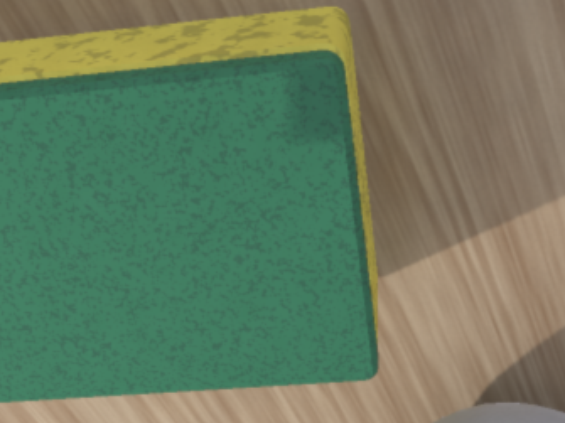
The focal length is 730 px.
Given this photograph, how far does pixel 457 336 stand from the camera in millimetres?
161

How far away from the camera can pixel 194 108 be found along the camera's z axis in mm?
107

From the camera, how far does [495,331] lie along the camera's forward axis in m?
0.16

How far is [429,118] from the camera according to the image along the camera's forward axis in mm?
136

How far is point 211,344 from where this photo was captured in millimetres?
128

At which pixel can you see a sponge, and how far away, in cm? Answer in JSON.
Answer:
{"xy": [102, 209], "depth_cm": 11.7}

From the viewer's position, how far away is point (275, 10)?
5.11 inches
